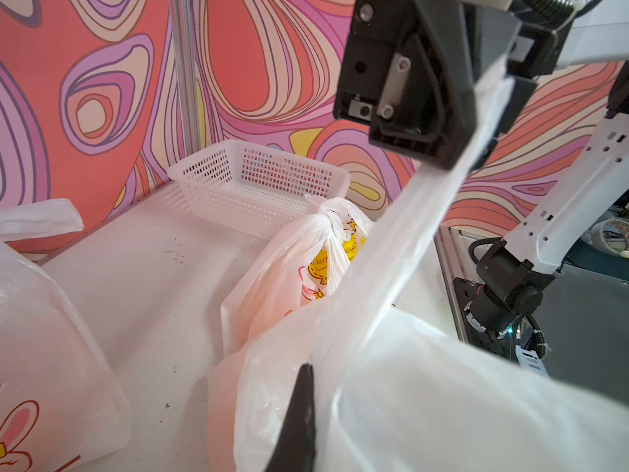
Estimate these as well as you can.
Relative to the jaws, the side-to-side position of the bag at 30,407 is twenty-four centimetres left.
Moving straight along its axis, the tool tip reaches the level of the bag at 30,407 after seven centimetres.
